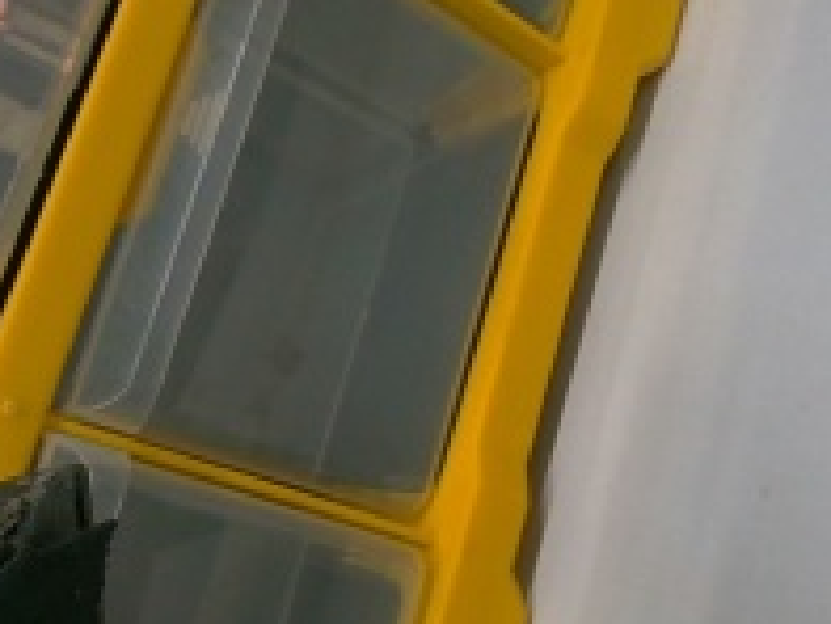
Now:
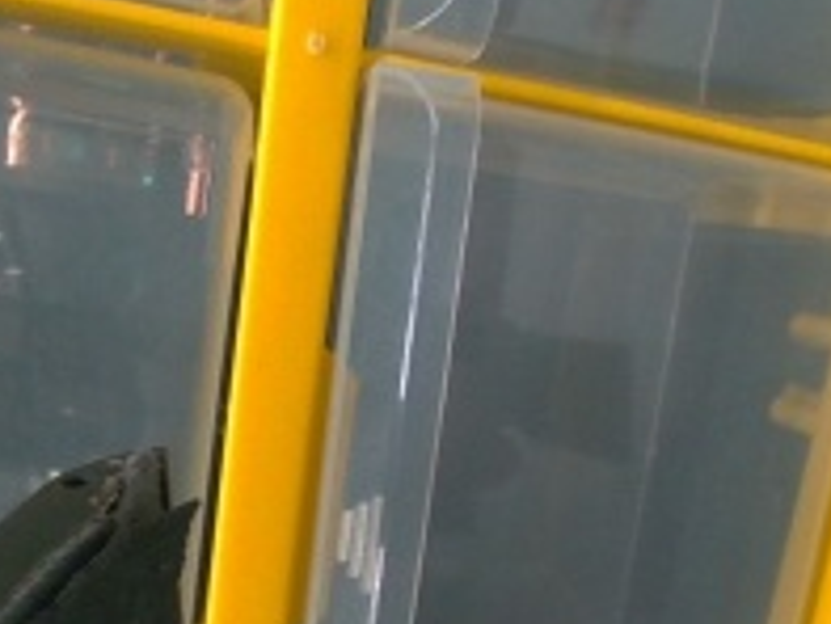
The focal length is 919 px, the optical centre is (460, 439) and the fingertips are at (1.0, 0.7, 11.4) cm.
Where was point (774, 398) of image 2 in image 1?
out of view
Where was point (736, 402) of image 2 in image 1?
out of view
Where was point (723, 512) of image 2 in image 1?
out of view
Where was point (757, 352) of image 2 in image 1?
out of view
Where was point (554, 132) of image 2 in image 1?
[189, 491]
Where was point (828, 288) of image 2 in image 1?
[386, 615]
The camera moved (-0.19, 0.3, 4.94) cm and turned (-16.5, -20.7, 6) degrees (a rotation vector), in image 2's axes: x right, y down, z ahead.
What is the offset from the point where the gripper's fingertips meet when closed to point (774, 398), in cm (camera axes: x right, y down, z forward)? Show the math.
In image 1: out of view, so can't triangulate
Depth ≈ 14.7 cm
Right of the camera = (x − centre x) × depth / focal length = (774 − 460) × 14.7 / 919 = 5.0 cm
Down from the camera = (y − centre y) × depth / focal length = (398 − 439) × 14.7 / 919 = -0.7 cm
Offset = (right, down, depth) − fingertips = (5.0, -0.7, 14.7) − (1.0, 0.7, 11.4) = (4.0, -1.4, 3.3) cm
Is that point where the fingertips would close? no
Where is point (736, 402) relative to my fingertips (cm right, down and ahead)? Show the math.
In image 1: out of view, so can't triangulate
Depth ≈ 14.6 cm
Right of the camera = (x − centre x) × depth / focal length = (736 − 460) × 14.6 / 919 = 4.4 cm
Down from the camera = (y − centre y) × depth / focal length = (402 − 439) × 14.6 / 919 = -0.6 cm
Offset = (right, down, depth) − fingertips = (4.4, -0.6, 14.6) − (1.0, 0.7, 11.4) = (3.4, -1.3, 3.2) cm
Is that point where the fingertips would close? no
